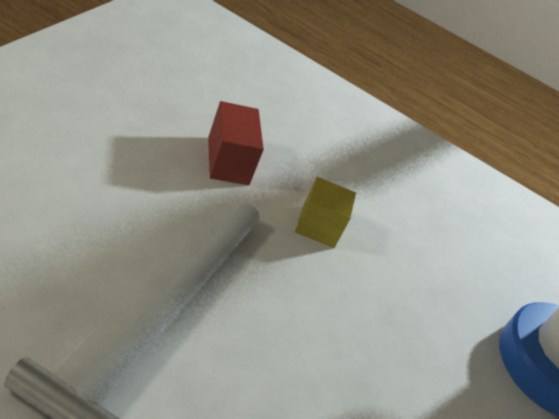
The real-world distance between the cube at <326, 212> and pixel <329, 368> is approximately 17.1 cm.
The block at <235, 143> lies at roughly 78.6 cm from the camera.
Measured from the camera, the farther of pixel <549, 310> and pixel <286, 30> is pixel <286, 30>.
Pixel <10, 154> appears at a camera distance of 74.7 cm.
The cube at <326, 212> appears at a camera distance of 77.3 cm.
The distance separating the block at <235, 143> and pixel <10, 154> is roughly 23.0 cm.
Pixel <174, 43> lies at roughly 99.4 cm from the camera.
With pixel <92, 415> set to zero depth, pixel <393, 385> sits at 14.7 cm.
